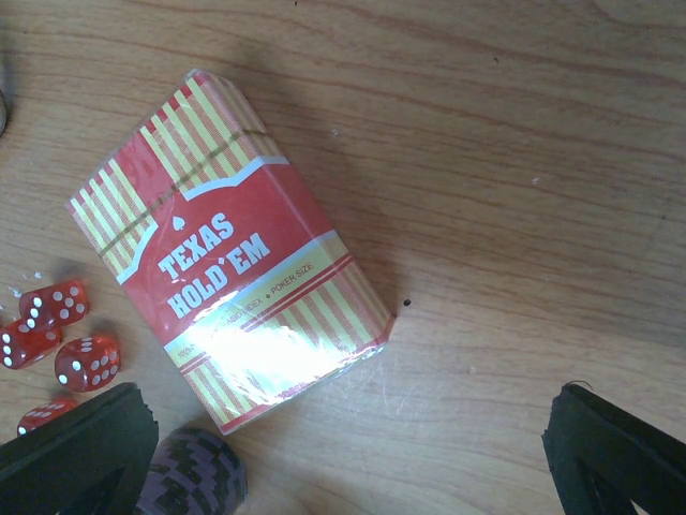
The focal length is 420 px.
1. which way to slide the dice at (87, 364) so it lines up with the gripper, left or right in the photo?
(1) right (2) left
1
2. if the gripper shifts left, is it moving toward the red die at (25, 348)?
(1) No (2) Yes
2
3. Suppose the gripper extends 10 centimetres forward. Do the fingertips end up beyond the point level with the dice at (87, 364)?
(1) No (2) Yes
2
